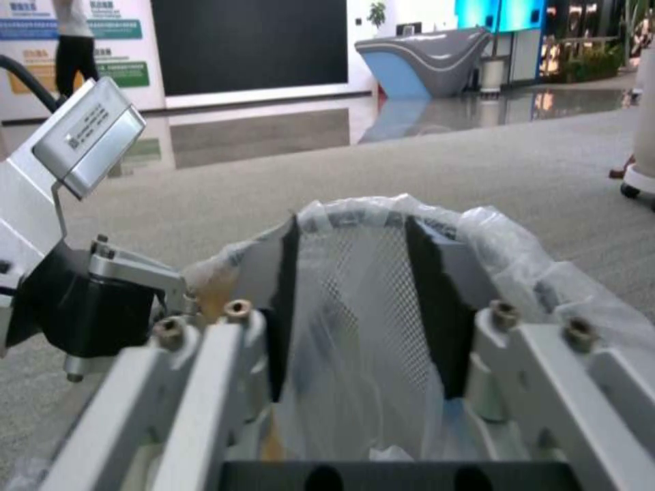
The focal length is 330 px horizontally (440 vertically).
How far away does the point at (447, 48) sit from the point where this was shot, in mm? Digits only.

5171

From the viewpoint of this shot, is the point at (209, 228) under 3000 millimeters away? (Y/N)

Y

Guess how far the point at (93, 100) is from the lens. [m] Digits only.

0.148

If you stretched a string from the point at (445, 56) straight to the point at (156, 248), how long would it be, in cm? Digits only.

513.6

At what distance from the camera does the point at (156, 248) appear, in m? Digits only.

1.219

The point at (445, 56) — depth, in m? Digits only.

5.181

